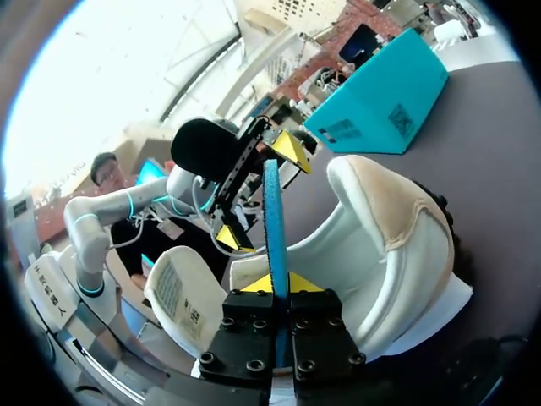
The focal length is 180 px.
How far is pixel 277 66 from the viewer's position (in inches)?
207.24

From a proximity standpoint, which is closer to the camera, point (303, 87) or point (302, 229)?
point (302, 229)

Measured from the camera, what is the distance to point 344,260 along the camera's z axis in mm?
129

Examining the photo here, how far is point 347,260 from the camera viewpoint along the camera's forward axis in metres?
0.13

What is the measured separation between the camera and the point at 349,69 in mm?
4277

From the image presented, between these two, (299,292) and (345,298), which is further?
(345,298)

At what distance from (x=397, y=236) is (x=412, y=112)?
0.28 metres

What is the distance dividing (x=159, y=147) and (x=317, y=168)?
21.725 ft

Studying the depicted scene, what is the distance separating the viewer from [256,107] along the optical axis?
6.37 meters

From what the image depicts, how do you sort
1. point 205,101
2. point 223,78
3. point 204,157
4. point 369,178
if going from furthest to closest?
point 205,101, point 223,78, point 204,157, point 369,178

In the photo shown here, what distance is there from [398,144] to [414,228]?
23.3cm

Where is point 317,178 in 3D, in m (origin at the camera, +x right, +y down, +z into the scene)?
(0.105, -0.091, 0.534)

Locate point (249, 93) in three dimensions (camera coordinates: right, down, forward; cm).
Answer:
(-137.0, -468.9, 613.3)

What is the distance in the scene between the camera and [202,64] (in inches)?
183.09

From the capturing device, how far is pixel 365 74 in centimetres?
18.6

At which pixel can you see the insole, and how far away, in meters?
[272, 212], 0.087 meters

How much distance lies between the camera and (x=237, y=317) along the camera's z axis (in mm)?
69

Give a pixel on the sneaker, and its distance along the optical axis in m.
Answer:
(389, 229), 0.063 m

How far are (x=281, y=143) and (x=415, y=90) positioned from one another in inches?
10.85
